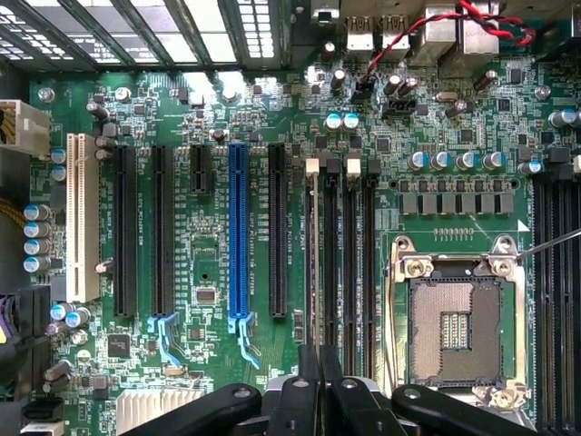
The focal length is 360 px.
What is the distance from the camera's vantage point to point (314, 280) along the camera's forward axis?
189 mm

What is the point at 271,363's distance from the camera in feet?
0.639

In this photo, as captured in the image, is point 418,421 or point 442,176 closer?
point 418,421

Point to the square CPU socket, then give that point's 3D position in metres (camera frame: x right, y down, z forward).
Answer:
[454,327], at (0.089, 0.057, 0.193)

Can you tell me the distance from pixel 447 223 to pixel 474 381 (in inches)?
3.41

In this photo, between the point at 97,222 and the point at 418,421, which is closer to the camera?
the point at 418,421

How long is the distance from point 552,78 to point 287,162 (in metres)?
0.154

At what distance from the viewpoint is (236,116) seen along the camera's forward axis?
19.6 cm

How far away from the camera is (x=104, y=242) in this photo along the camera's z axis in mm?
194

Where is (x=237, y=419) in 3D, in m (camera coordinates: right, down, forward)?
(-0.013, 0.048, 0.086)

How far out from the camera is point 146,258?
0.195 metres

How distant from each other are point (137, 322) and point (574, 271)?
0.241 metres

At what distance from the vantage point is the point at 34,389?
181 millimetres

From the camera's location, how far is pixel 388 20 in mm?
179

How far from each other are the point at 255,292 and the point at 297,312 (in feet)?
0.082

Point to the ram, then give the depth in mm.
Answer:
(314, 272), 188 mm

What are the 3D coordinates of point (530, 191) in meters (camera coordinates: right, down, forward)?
(0.133, -0.017, 0.195)

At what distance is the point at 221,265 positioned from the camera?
7.70 inches
